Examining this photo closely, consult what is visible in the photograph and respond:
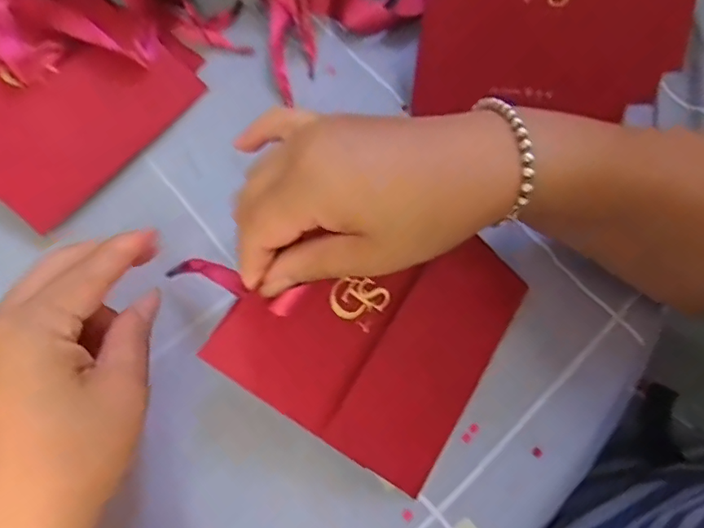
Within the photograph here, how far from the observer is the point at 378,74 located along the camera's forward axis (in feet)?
1.18

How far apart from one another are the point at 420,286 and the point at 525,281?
0.08m

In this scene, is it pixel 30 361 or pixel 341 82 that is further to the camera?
pixel 341 82

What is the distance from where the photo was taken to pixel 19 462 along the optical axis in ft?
0.61

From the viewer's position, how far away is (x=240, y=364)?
0.25 m

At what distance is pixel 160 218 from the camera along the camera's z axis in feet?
1.07

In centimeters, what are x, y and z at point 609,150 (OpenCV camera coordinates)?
(12.7, -5.6, 26.1)

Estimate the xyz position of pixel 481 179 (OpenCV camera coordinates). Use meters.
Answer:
(0.052, -0.034, 0.212)

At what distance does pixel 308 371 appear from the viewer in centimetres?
26.3

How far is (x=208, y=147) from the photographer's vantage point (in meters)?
0.34

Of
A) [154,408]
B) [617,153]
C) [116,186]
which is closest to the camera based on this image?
[617,153]

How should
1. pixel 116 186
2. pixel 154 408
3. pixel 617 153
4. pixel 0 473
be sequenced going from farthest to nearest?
pixel 116 186 → pixel 154 408 → pixel 617 153 → pixel 0 473

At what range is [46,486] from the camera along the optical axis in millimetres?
187

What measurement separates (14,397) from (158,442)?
0.359 feet

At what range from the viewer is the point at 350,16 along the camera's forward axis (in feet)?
1.18

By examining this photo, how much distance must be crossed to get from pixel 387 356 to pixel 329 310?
0.141 ft

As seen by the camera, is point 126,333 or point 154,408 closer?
point 126,333

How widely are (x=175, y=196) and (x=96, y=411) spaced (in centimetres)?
16.4

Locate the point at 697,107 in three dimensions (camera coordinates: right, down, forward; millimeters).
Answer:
(234, -106, 358)

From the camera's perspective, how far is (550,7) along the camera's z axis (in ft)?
1.02

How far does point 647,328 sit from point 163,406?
0.936 ft

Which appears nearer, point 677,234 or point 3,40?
point 677,234

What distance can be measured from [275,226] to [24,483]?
130 millimetres
